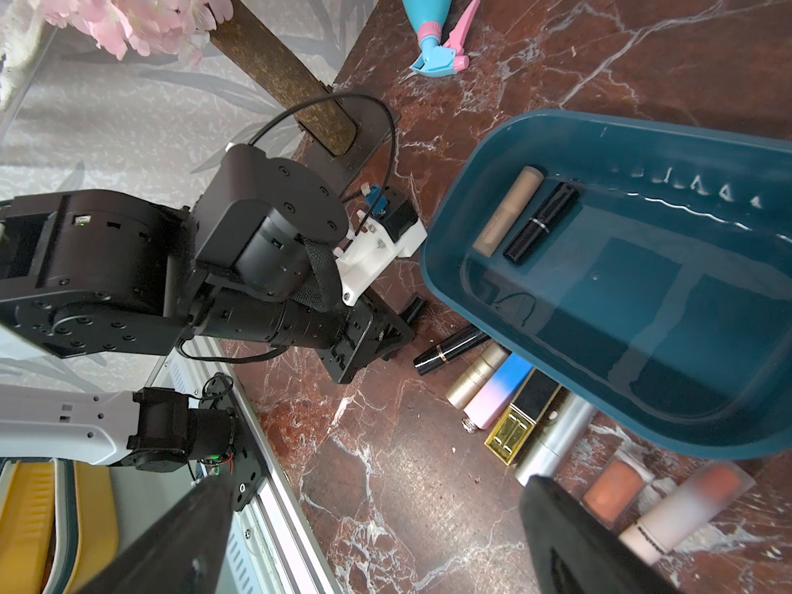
**Would the teal storage box near column 680, row 304 need to travel left to come in line with the gripper, which stays still?**
Yes.

**If the fingertips moved straight toward the white screwed bracket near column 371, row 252 and could travel 400 millimeters, would they reach it?**
Yes.

